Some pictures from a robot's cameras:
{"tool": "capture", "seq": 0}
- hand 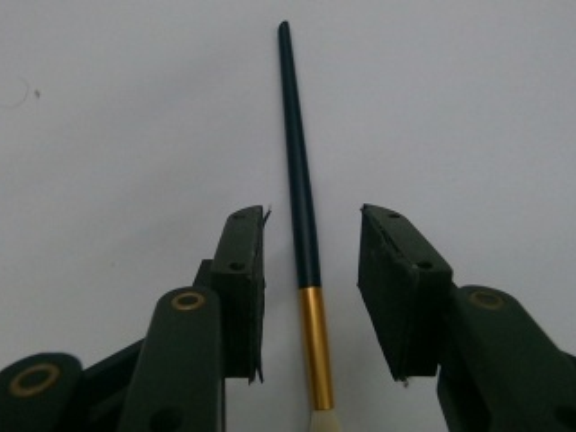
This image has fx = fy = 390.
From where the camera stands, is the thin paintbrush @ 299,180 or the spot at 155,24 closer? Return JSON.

{"answer": "thin paintbrush @ 299,180"}

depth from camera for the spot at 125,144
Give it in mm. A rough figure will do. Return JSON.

{"answer_mm": 146}

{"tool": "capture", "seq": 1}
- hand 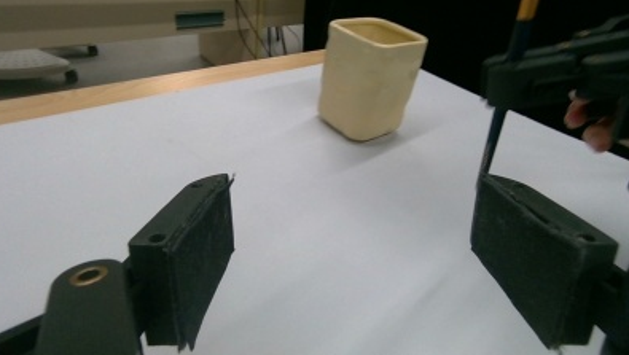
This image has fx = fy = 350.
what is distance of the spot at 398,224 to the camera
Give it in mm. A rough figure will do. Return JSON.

{"answer_mm": 288}

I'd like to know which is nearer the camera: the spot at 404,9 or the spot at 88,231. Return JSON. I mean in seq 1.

{"answer": "spot at 88,231"}

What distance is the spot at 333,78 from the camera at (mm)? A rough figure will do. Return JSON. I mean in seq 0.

{"answer_mm": 155}

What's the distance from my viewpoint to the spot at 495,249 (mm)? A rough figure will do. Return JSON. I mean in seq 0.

{"answer_mm": 134}

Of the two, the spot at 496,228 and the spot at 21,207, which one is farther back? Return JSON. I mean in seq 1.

{"answer": "spot at 21,207"}

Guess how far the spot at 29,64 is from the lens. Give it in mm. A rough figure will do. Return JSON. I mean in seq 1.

{"answer_mm": 1452}

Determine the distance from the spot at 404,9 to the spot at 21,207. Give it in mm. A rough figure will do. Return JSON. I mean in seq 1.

{"answer_mm": 1187}

